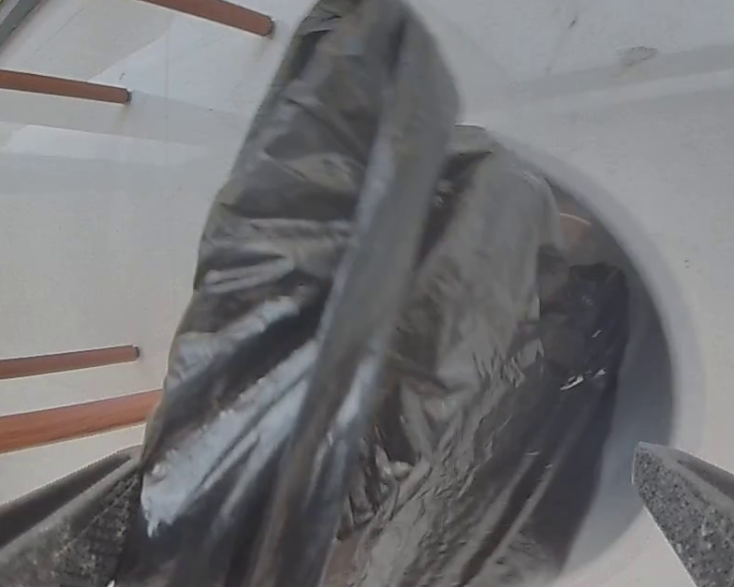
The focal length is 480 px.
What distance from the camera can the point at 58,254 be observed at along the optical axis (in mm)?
920

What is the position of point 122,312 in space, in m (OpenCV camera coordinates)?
(-0.418, 0.040, 0.786)

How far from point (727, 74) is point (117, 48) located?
2.911ft

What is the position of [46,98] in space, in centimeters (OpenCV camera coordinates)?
(-72.8, -40.6, 91.3)

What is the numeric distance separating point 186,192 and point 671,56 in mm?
608

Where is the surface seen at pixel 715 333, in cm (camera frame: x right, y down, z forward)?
(27.5, 4.1, 32.8)

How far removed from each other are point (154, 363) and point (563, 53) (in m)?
0.72

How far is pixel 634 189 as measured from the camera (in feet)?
1.13

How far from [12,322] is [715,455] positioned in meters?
1.48

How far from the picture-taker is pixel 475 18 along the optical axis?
392mm

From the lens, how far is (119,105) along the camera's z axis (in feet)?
2.40

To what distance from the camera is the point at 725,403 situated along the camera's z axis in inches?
13.03

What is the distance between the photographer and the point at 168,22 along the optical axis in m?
0.64

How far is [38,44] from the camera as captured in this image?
0.93 m

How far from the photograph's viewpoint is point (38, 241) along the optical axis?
976 mm

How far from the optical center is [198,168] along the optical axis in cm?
63.0

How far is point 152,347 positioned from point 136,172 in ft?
0.91

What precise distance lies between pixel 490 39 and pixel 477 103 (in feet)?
0.20
